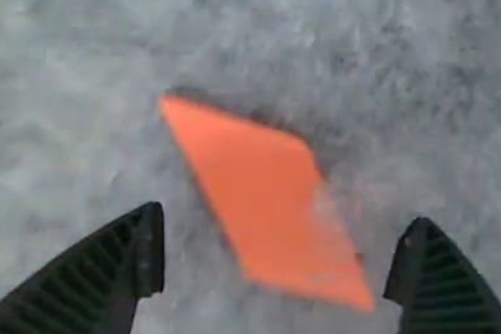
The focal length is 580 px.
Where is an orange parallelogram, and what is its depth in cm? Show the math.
Position in the image: (267, 201)
Edges: (221, 225), (321, 174)
Apparent size = √((321 - 221)² + (225 - 174)²) = 112 px
Real size ≈ 2.7 cm
Distance from the camera = focal length × real size / apparent size = 580 × 2.7 / 112 = 14.0 cm
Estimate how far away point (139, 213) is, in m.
0.119
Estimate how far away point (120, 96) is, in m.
0.136
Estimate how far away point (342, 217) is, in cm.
15.4
